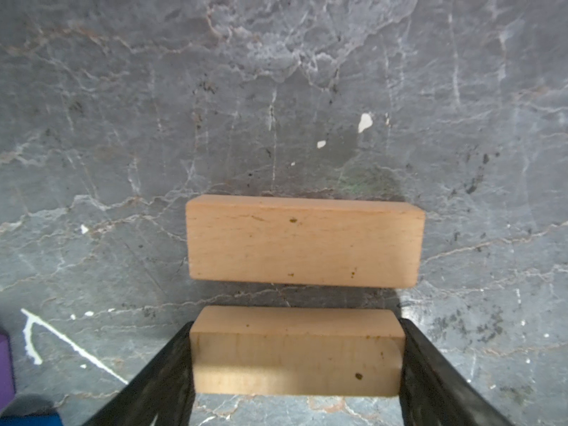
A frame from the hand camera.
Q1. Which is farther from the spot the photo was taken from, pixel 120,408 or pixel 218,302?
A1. pixel 218,302

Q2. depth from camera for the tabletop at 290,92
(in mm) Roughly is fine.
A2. 80 mm

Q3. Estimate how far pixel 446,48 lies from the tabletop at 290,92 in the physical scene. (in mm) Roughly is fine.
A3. 53 mm

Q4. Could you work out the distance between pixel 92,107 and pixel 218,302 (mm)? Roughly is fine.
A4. 81 mm

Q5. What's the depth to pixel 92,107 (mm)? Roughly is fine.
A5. 87 mm

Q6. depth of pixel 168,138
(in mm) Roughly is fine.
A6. 87 mm

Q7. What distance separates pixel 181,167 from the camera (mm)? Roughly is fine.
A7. 89 mm

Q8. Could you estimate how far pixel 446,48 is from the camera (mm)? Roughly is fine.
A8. 73 mm

